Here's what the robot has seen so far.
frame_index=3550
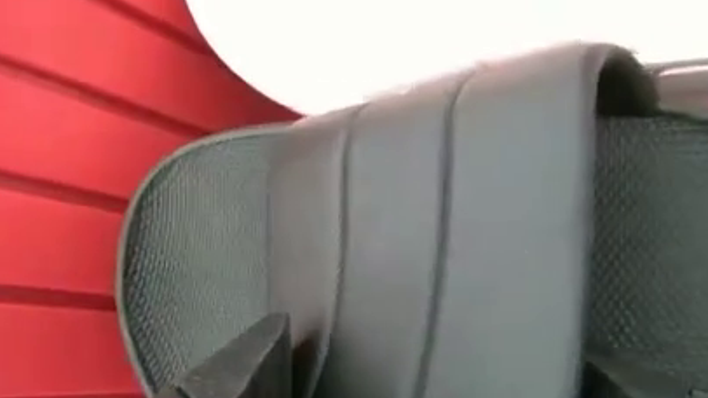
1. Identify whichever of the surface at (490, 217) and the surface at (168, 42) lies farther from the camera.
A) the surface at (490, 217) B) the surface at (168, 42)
B
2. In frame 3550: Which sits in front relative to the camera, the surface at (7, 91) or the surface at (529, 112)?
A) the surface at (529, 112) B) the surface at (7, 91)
A
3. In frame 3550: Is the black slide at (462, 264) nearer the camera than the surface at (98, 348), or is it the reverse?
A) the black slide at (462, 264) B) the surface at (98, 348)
A
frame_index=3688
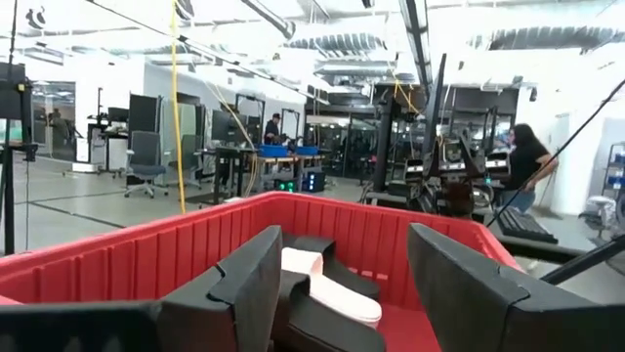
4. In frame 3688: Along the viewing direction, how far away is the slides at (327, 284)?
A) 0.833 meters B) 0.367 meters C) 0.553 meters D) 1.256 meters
C
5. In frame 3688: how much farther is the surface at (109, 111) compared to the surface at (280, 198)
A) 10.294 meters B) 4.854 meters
B
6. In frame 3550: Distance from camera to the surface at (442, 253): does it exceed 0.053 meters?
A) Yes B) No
A
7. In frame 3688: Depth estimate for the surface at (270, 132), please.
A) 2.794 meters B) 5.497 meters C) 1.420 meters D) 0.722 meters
B
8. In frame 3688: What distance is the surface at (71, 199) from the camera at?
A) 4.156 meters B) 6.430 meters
A
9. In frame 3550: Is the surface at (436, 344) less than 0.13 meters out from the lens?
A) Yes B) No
A
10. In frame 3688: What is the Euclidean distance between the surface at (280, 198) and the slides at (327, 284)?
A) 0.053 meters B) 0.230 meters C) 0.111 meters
B
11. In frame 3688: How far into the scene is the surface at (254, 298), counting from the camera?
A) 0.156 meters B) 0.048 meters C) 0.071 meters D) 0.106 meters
C
